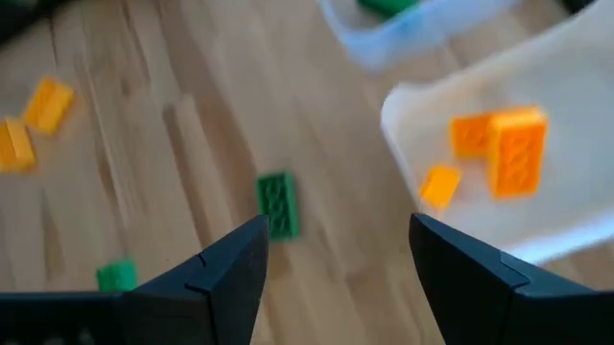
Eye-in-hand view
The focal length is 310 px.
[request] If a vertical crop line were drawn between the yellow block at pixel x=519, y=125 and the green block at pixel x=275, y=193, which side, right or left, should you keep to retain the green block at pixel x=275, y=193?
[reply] left
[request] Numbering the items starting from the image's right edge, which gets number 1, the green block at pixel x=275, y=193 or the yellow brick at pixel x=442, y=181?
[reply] the yellow brick
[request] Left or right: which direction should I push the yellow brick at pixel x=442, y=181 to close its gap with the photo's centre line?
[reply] left
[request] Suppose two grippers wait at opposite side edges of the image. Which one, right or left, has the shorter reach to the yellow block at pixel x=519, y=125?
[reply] right
